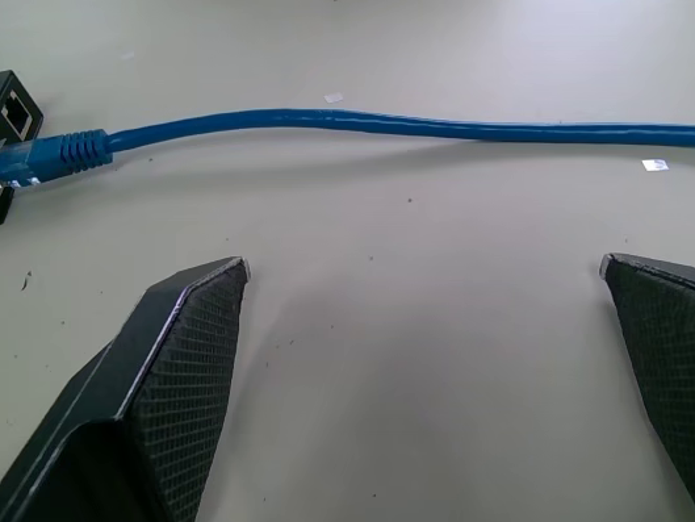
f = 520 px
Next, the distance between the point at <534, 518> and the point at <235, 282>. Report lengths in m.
Approximately 0.063 m.
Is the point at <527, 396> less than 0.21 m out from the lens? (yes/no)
yes
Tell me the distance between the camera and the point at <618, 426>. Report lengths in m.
Around 0.088 m.
